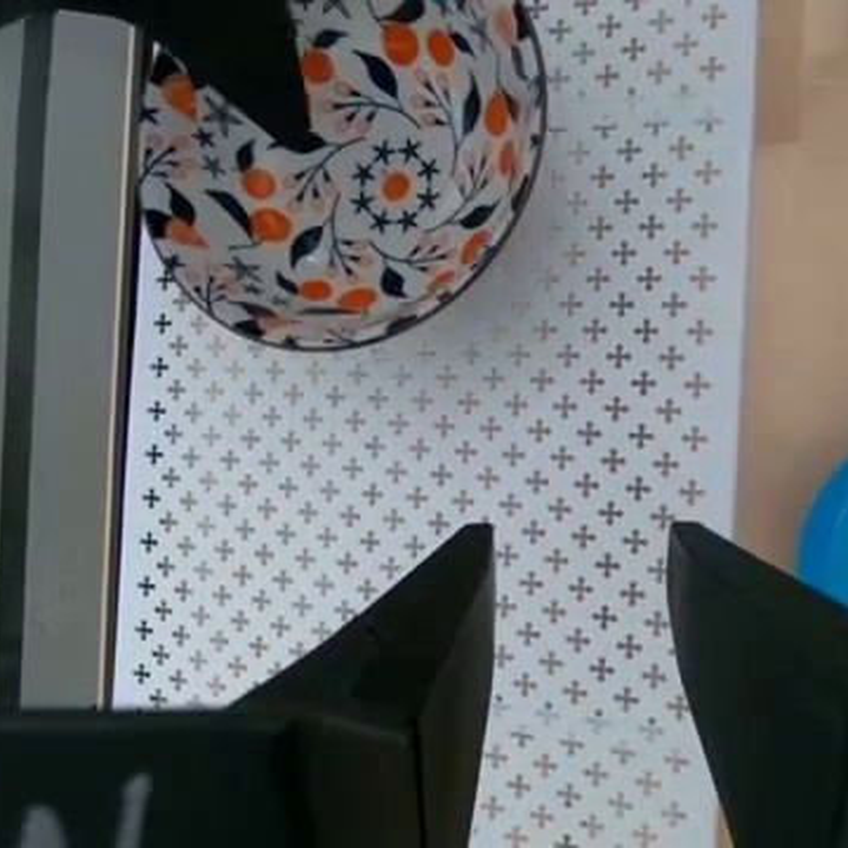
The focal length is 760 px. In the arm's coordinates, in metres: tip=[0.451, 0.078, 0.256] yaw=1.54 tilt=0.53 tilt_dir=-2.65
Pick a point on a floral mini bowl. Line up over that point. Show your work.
Floral mini bowl: pixel (326, 234)
Where the gripper would land: (671, 537)
Offset right in the picture ≈ -0.106 m
Offset up in the picture ≈ 0.098 m
Picture right, in the arm's axes = (cos(yaw), sin(yaw)) = (cos(1.54), sin(1.54)) = (0.031, 1.000)
Picture up, in the arm's axes = (-sin(yaw), cos(yaw)) = (-1.000, 0.031)
Move = offset right × picture right + offset up × picture up = -0.106 × (0.031, 1.000) + 0.098 × (-1.000, 0.031) = (-0.101, -0.103) m
New position = tip + move = (0.451, 0.078) + (-0.101, -0.103) = (0.350, -0.025) m
Distance to move = √((-0.101)² + (-0.103)²) = 0.144 m
Already lined up (within 0.02 m)? 0.144 ≥ 0.02, so no
